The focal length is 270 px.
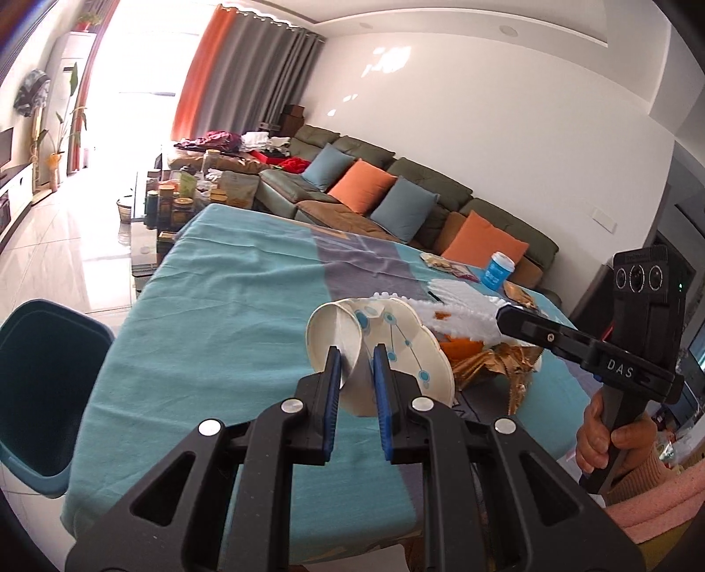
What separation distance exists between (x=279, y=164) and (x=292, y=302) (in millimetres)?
2524

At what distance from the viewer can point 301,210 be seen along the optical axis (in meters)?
1.714

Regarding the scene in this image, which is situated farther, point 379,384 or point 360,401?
point 360,401

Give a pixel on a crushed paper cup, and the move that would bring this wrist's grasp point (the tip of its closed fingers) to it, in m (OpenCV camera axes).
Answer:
(408, 361), offset (0.024, 0.000, -0.013)

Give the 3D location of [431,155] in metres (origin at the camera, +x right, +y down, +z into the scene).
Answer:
(0.606, -1.052, 1.983)

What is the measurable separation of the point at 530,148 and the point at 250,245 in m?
1.958

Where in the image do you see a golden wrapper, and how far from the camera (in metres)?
[498,365], 0.226 metres

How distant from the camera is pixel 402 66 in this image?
6.667ft

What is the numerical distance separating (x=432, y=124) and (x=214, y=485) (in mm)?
2435

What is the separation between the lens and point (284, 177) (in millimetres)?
2066

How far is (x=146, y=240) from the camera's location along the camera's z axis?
75.4cm

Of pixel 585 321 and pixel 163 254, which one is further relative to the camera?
pixel 585 321

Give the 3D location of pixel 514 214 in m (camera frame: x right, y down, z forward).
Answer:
(1.082, -0.479, 1.593)

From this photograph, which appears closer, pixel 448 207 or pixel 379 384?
pixel 379 384

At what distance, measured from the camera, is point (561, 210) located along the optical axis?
4.481 feet

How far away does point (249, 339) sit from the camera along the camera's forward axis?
0.194m

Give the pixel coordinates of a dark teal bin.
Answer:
[48, 387]

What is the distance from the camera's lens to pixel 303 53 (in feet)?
8.939

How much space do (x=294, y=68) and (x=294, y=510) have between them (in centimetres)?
421.0

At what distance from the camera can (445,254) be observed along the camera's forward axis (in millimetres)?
1521

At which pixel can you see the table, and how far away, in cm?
(211, 281), 23.0 cm
